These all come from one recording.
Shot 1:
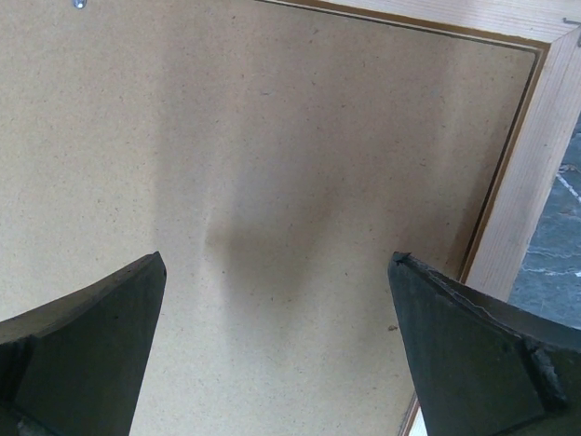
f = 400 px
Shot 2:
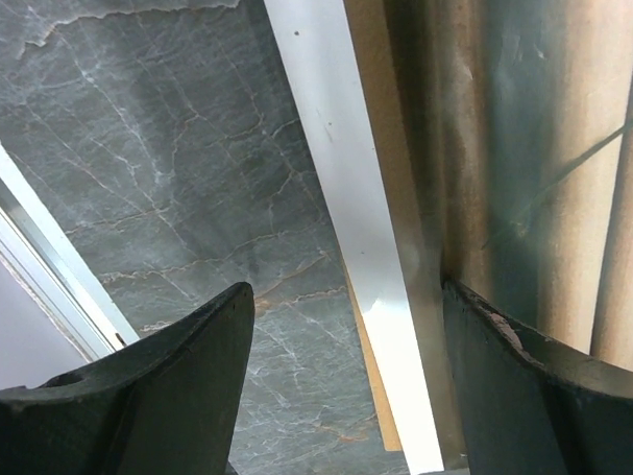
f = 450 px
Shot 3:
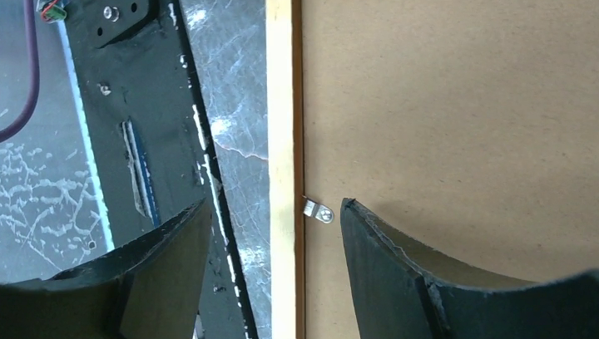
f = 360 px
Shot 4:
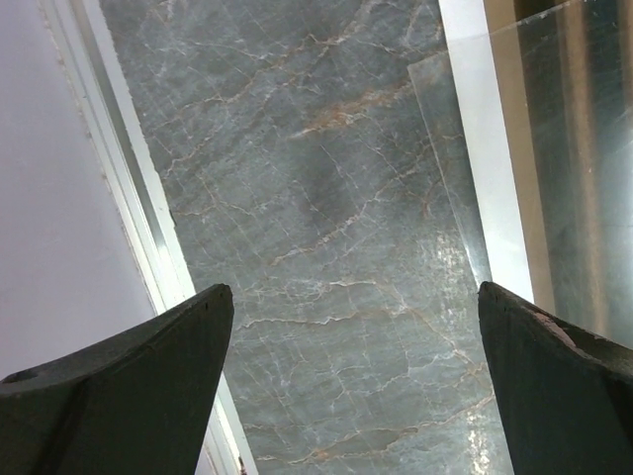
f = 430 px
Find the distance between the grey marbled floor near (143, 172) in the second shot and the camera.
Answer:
Roughly 13.5 cm.
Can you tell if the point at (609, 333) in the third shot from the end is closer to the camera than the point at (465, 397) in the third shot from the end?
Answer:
No
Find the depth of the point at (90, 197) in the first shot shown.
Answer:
It's roughly 18.7 cm from the lens.
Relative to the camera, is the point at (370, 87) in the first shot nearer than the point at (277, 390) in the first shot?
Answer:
Yes
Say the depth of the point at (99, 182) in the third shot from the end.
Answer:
Roughly 13.9 cm from the viewpoint.
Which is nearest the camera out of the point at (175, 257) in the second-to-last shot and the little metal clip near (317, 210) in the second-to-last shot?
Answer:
The nearer one is the point at (175, 257) in the second-to-last shot.
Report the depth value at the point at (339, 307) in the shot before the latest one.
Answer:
About 19.2 cm from the camera.
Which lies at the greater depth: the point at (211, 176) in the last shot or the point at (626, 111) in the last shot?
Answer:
The point at (211, 176) in the last shot is deeper.
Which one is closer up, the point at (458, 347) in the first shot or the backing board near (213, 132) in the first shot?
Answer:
Closer: the point at (458, 347) in the first shot
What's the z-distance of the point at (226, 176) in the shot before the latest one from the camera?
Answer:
Maybe 22.3 cm.
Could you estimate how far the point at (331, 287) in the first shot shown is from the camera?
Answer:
About 16.4 cm from the camera.
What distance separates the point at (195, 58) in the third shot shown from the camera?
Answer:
22.5 cm, roughly.
